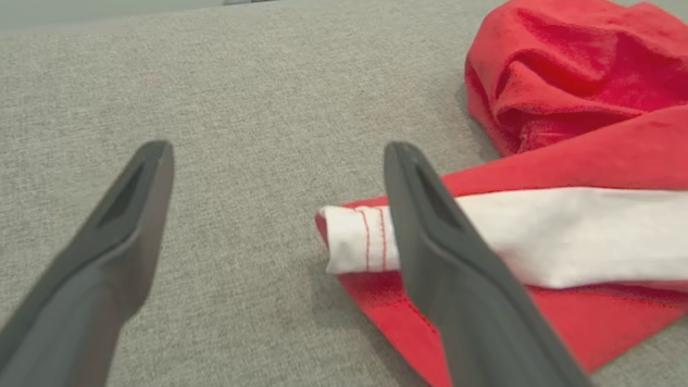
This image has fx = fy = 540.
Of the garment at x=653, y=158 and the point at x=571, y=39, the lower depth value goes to the garment at x=653, y=158.
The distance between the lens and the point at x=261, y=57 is 29.6 cm.
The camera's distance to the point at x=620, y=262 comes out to 18.8 cm.
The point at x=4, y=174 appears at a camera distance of 20.1 cm.
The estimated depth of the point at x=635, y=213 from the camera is 19.7 cm.
